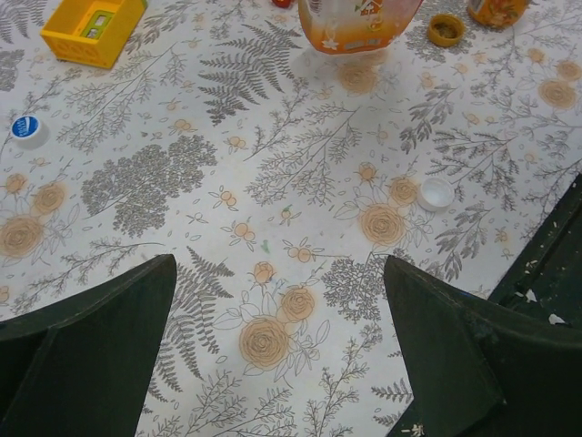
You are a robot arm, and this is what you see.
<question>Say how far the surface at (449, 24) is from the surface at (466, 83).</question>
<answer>roughly 8.4 centimetres</answer>
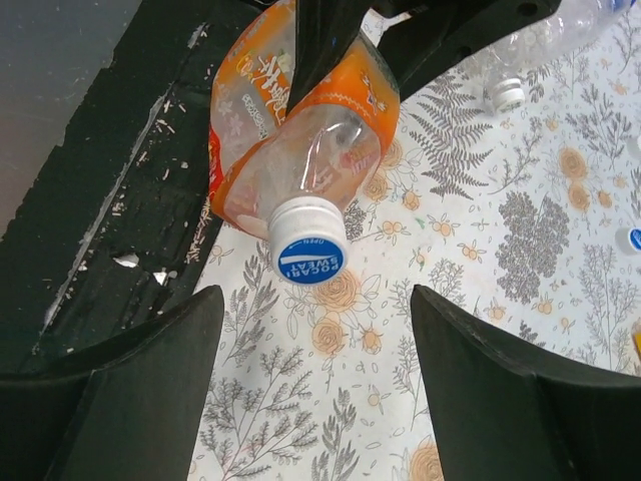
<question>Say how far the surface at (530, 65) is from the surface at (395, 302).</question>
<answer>roughly 33.6 centimetres</answer>
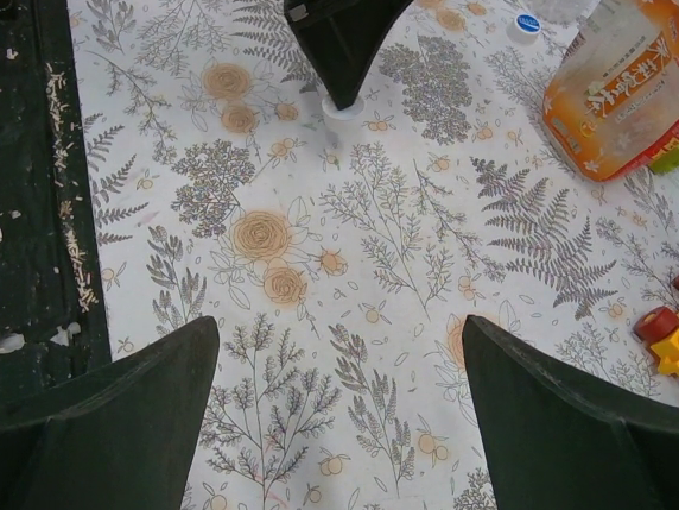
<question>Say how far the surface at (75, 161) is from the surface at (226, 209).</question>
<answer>roughly 12.6 centimetres</answer>
